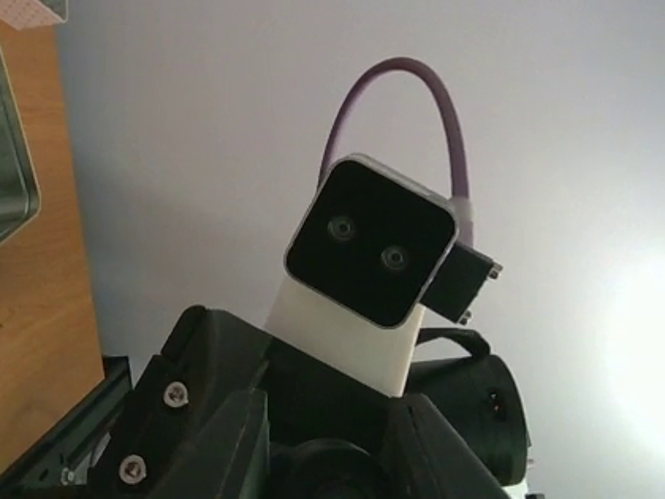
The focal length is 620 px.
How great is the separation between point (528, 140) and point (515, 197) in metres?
0.072

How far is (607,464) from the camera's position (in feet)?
2.724

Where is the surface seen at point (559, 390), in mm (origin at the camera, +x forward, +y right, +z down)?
(815, 292, 180)

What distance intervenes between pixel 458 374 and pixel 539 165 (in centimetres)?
56.2

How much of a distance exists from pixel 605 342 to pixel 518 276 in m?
0.142

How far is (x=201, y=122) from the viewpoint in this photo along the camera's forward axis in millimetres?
773

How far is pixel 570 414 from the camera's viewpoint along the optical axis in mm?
820

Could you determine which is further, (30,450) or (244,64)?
(244,64)

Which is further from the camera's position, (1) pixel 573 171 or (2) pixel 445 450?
(1) pixel 573 171

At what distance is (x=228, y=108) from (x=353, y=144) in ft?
0.541

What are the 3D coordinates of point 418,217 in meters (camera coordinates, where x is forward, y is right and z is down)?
(0.182, 0.025, -0.009)

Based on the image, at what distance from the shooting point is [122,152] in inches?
30.48

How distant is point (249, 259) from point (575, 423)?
18.60 inches

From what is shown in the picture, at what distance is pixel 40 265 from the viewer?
2.020 feet

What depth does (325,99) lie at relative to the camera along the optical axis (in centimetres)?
77.0

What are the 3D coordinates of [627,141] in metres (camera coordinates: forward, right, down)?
(0.763, 0.366, -0.134)

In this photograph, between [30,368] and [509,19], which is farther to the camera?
[509,19]

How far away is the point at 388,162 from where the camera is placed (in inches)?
30.06

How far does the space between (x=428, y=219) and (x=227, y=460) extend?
12.3cm

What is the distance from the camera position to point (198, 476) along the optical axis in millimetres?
66

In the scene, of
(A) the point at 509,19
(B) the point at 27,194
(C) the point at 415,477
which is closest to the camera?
(C) the point at 415,477

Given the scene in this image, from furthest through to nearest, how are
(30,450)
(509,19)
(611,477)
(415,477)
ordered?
(611,477)
(509,19)
(30,450)
(415,477)

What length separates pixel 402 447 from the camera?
0.261ft
